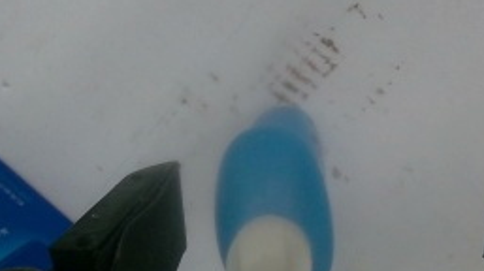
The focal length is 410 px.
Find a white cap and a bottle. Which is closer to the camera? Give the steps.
White cap: pixel (270, 262), depth ≈ 15.0 cm
Bottle: pixel (272, 204), depth ≈ 17.0 cm
Comparison: 15.0 < 17.0
Answer: white cap
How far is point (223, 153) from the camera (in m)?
0.339
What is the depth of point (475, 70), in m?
0.321
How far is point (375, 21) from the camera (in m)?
0.317
